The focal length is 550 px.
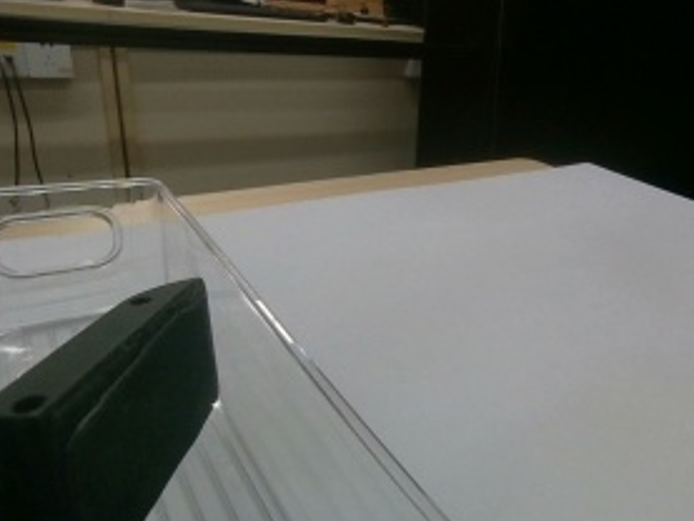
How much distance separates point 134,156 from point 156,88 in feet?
0.615

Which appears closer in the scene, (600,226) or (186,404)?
(186,404)

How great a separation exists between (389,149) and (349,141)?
0.171 meters

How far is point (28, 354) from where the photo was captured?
0.280m

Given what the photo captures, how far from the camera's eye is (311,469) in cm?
22.2

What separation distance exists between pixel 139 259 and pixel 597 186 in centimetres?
48.8

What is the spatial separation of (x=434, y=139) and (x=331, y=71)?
42.0cm

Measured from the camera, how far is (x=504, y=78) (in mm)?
1407

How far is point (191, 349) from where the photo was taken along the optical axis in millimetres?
83

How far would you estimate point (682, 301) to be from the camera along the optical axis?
0.361 meters

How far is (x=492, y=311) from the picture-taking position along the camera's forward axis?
33.8 centimetres

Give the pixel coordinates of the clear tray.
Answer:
(21, 354)

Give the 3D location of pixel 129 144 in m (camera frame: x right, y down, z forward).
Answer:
(-0.561, -0.305, 1.504)

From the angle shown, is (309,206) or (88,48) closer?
(309,206)

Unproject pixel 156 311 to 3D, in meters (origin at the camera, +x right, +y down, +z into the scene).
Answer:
(-0.026, 0.007, 0.078)

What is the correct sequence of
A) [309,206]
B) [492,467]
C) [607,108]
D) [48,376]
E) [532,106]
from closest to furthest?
1. [48,376]
2. [492,467]
3. [309,206]
4. [607,108]
5. [532,106]

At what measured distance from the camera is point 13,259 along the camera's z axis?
0.359 meters

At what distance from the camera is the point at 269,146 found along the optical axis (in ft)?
5.590

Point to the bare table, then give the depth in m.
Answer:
[539, 339], 0.313 m
